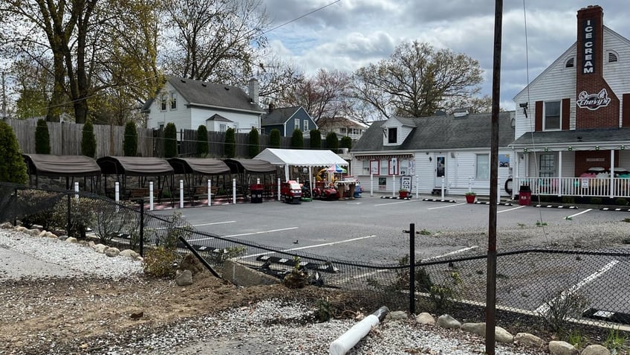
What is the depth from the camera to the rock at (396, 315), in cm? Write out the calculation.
Edges: (385, 316), (408, 315)
Physical span across the line of sight: about 24.3 cm
Apparent span = sqrt((408 - 385)^2 + (316 - 315)^2) = 23 px
Focal length: about 470 px
Distance from the camera = focal length * physical span / apparent span = 470 * 24.3 / 23 = 496.6 cm
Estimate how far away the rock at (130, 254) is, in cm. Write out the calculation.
Edges: (120, 251), (139, 257)
Physical span across the line of sight: about 35.9 cm
Apparent span = sqrt((139 - 120)^2 + (257 - 251)^2) = 20 px
Distance from the camera = focal length * physical span / apparent span = 470 * 35.9 / 20 = 843.6 cm
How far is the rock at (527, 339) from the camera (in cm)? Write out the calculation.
Edges: (514, 336), (544, 343)
Physical span across the line of sight: about 28.2 cm
Apparent span = sqrt((544 - 514)^2 + (343 - 336)^2) = 31 px
Distance from the camera = focal length * physical span / apparent span = 470 * 28.2 / 31 = 427.5 cm
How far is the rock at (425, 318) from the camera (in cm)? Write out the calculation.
Edges: (415, 318), (435, 319)
Physical span across the line of sight: about 21.3 cm
Apparent span = sqrt((435 - 415)^2 + (319 - 318)^2) = 20 px
Distance from the camera = focal length * physical span / apparent span = 470 * 21.3 / 20 = 500.6 cm
